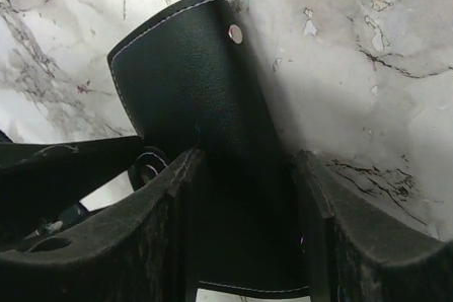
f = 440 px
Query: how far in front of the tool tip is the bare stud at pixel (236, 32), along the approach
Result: Approx. 1.2 in
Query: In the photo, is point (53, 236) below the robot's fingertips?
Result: Yes
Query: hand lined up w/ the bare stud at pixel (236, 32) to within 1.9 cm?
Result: No
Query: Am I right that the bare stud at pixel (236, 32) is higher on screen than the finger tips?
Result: Yes
